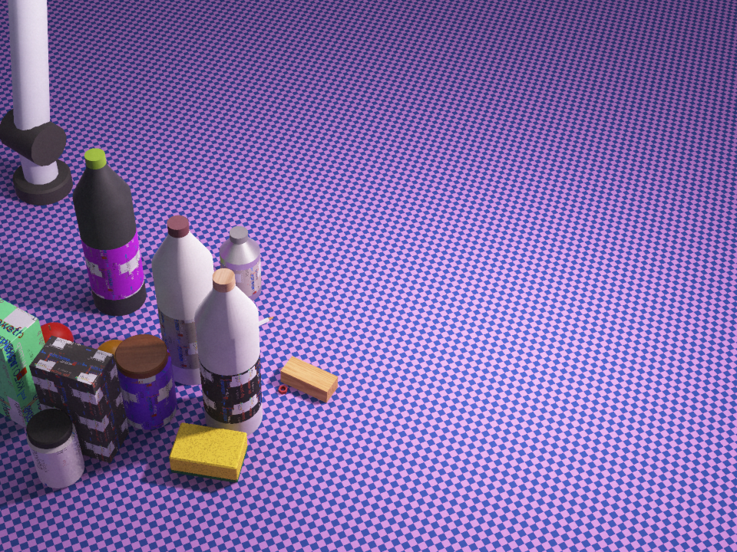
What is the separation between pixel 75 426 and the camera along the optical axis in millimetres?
1505

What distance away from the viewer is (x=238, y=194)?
1.97 metres

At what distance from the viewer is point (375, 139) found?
2.11 m

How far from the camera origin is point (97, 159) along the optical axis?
1.55m

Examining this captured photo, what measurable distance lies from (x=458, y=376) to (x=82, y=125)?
942mm

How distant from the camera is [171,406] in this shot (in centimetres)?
158.3

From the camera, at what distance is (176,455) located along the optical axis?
1.52 metres

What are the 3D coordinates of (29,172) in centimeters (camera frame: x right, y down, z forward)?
(-61.2, -18.8, 189.5)

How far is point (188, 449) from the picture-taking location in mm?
1526

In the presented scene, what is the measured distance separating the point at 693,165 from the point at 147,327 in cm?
112.1

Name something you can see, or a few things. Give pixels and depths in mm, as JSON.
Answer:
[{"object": "sponge", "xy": [208, 452], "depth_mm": 1524}, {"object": "box", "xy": [83, 394], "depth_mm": 1437}]

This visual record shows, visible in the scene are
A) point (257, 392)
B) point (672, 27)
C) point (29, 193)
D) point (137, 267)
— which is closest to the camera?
point (257, 392)

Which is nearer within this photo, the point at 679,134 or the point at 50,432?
the point at 50,432

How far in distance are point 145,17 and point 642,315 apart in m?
1.30

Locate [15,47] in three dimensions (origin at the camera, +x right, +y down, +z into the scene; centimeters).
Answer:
(-58.5, -38.0, 173.9)

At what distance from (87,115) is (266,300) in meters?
0.63

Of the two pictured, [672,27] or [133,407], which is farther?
[672,27]

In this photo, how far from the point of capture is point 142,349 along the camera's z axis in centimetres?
152.4
